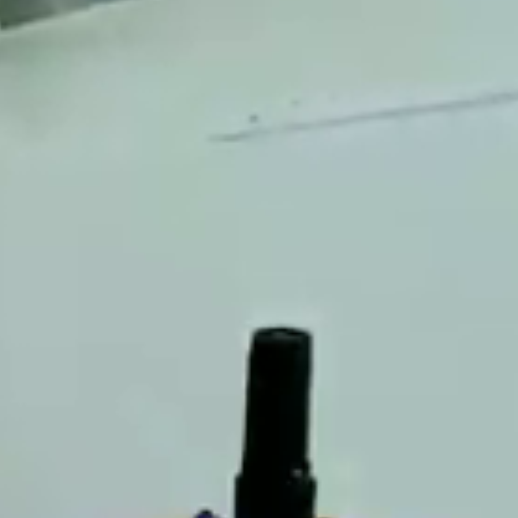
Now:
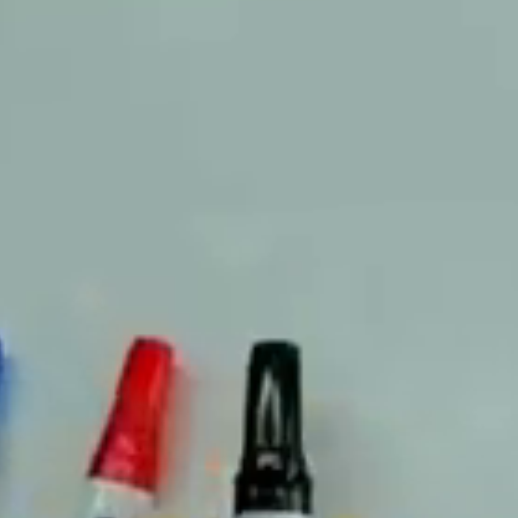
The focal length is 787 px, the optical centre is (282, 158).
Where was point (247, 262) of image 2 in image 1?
[389, 483]
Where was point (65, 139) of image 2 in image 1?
hidden
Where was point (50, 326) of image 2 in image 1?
hidden
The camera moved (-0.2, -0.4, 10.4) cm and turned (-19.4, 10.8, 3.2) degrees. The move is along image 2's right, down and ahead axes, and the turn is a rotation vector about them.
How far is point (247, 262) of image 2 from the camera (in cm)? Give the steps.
Match in image 1: (389, 483)
Lens distortion: too large to triangulate
Depth ~ 18.2 cm
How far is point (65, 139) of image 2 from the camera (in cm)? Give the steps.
Match in image 1: hidden, so can't triangulate
Depth ~ 22.5 cm
